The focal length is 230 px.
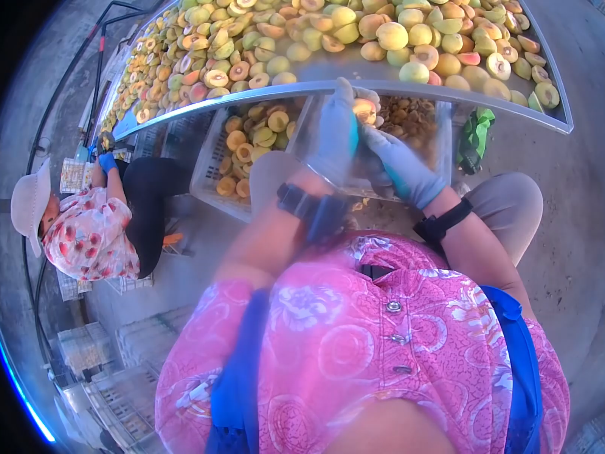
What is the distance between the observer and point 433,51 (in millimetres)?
306

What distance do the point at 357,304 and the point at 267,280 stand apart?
5.38 inches

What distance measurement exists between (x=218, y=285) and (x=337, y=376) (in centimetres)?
16.6

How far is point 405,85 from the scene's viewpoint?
329mm

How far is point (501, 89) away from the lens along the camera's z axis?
0.265 meters

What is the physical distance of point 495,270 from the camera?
8.91 inches

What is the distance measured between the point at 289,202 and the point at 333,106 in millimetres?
146

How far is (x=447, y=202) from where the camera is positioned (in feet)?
0.893

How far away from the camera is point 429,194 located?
282 mm

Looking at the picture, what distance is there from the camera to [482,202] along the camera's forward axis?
0.937 feet

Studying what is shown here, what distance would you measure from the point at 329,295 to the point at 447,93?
1.277ft

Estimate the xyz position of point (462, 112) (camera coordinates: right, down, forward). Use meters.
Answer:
(0.344, -0.264, 0.381)

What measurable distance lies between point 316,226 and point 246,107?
67.6cm

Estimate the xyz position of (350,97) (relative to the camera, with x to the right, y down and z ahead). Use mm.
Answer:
(60, -178, 279)

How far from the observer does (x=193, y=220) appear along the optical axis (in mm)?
1130

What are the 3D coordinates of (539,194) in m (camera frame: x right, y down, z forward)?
(0.383, -0.059, 0.229)

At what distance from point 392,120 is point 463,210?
483 millimetres

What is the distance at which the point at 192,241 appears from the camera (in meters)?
1.161
